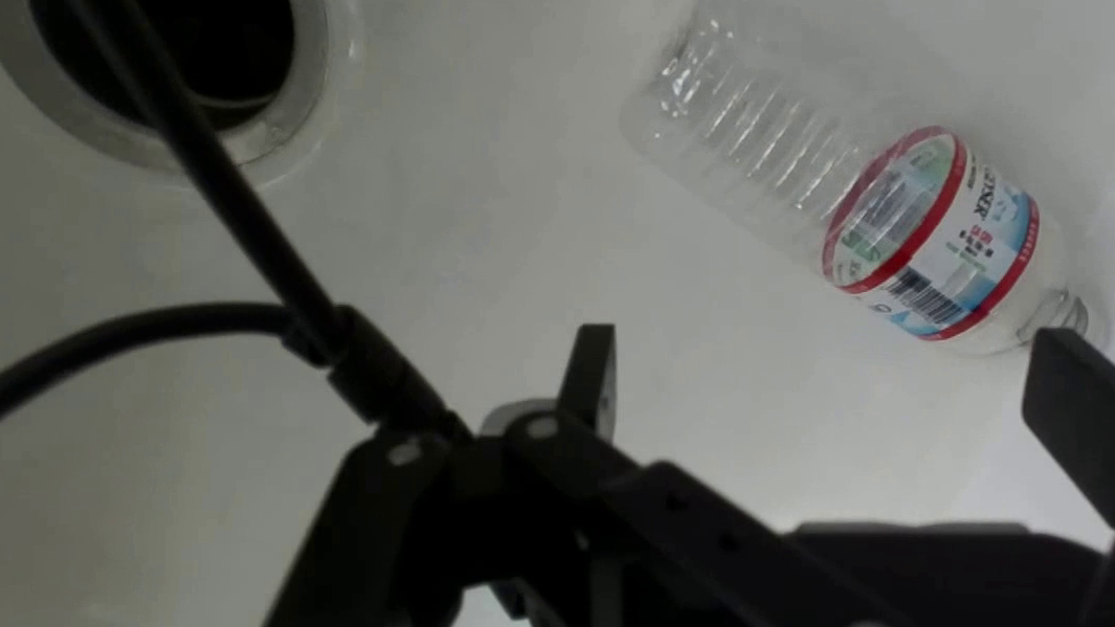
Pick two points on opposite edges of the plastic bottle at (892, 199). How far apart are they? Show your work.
Physical size ≈ 19.1 cm
Edge pixels: (670, 46), (1085, 333)
Size in the image = √((1085 − 670)² + (333 − 46)²) = 505 px
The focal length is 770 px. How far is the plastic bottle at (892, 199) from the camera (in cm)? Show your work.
Distance from the camera = focal length × physical size / size in the image = 770 × 19.1 / 505 = 29.1 cm
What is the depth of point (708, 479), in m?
0.354
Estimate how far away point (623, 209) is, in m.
0.303
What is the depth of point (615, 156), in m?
0.295
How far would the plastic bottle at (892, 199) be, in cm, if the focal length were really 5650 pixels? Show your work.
Distance from the camera = focal length × physical size / size in the image = 5650 × 19.1 / 505 = 213.7 cm
